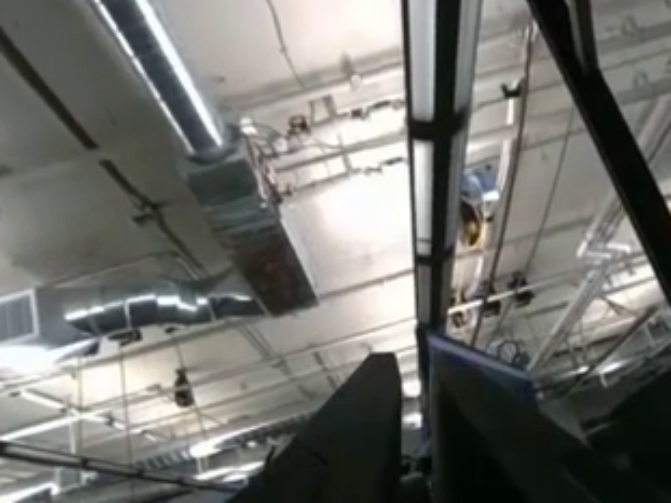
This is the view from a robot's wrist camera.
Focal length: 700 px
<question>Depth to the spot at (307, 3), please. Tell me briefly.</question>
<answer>The spot at (307, 3) lies at roughly 75.2 inches from the camera.</answer>
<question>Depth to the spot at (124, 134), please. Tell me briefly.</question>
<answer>The spot at (124, 134) lies at roughly 88.3 inches from the camera.</answer>
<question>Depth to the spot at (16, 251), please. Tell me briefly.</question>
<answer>The spot at (16, 251) lies at roughly 103.7 inches from the camera.</answer>
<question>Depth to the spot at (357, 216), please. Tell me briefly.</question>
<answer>The spot at (357, 216) lies at roughly 114.7 inches from the camera.</answer>
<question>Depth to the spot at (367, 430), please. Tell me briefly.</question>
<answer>The spot at (367, 430) lies at roughly 3.0 inches from the camera.</answer>
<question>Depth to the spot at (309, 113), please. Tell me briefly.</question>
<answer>The spot at (309, 113) lies at roughly 90.6 inches from the camera.</answer>
